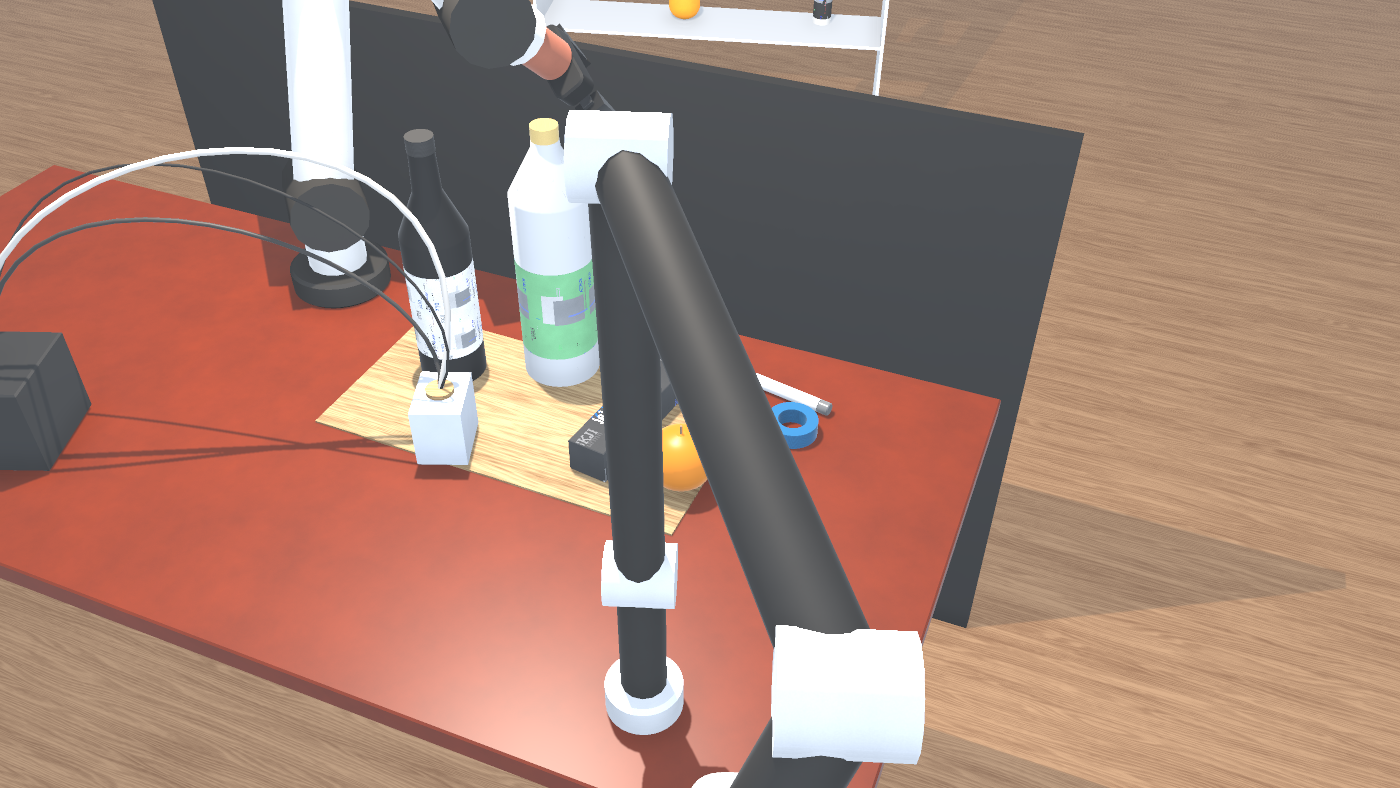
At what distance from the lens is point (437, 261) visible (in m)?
1.197

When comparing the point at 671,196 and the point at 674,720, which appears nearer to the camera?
the point at 671,196

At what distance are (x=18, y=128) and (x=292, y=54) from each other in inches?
102.08

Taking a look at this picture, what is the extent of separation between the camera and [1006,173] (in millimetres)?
1509

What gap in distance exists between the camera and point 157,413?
134.0 cm

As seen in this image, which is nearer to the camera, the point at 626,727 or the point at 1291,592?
the point at 626,727

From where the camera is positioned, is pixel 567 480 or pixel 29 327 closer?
pixel 567 480

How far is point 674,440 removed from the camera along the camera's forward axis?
3.975 ft

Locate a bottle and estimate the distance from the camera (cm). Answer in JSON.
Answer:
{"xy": [552, 266], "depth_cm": 127.4}

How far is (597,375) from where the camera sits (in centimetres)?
139.6

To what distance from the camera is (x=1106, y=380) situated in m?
2.563

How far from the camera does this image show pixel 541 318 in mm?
1320

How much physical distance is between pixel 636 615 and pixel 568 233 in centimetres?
47.6

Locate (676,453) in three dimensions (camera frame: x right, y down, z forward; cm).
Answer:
(-2.4, 6.0, 120.4)

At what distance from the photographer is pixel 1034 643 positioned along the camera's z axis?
2.010m

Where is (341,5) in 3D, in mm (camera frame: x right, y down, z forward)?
(-395, -428, 1306)

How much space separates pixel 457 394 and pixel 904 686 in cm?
87.3

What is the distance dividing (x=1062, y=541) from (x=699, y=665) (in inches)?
51.28
